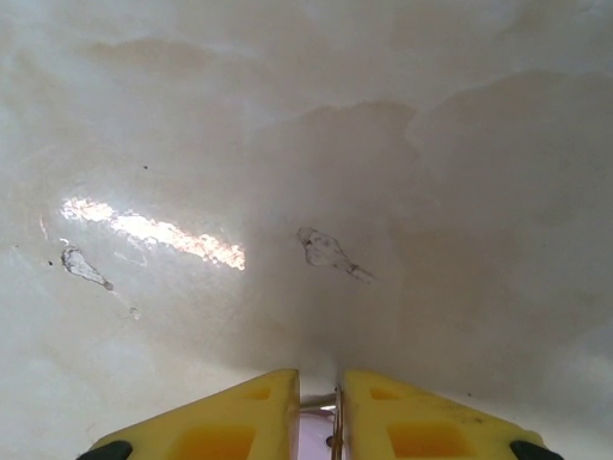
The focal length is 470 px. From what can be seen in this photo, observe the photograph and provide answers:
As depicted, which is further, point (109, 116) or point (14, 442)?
point (14, 442)

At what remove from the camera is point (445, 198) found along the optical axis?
84mm

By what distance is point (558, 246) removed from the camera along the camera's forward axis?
84 millimetres

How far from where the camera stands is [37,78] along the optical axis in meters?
0.087

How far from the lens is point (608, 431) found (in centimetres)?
9.6

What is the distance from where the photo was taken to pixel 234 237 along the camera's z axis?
0.303ft

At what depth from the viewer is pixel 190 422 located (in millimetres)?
71

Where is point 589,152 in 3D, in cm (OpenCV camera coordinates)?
(4.8, -1.3, 7.7)

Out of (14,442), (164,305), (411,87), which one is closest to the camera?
(411,87)

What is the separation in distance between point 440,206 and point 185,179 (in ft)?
0.157

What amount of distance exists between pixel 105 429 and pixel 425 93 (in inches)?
4.17

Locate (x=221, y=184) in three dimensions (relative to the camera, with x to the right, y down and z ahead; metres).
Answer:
(-0.016, -0.009, 0.089)

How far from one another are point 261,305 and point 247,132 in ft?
0.116

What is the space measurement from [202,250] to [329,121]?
36 mm

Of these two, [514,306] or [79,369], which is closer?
[514,306]

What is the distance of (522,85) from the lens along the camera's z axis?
7.5 centimetres

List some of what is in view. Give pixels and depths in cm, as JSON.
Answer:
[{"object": "lilac key", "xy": [317, 454], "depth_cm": 10.9}]

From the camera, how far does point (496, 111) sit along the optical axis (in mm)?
77
